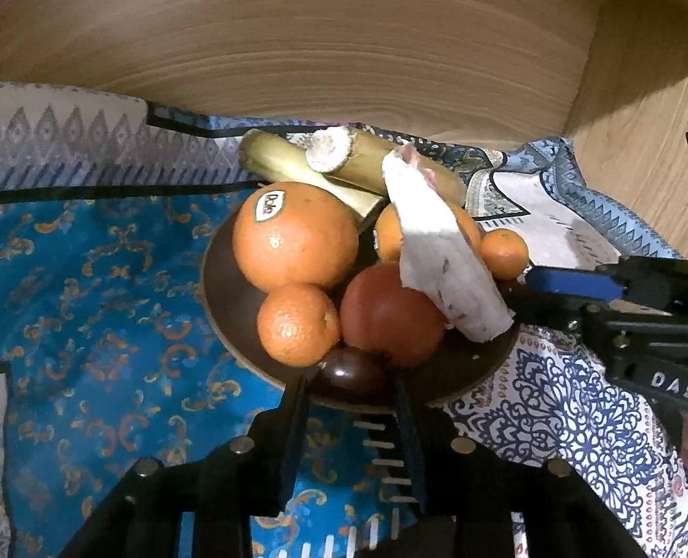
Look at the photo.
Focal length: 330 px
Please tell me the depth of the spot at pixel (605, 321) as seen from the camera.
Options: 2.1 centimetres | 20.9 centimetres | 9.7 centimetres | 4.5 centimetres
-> 9.7 centimetres
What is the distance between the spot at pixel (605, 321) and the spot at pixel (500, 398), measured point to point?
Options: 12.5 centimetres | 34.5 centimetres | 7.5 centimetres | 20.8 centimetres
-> 7.5 centimetres
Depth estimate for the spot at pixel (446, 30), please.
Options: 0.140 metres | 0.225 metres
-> 0.225 metres
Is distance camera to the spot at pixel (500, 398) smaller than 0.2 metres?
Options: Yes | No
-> Yes
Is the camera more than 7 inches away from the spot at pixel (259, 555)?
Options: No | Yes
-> No
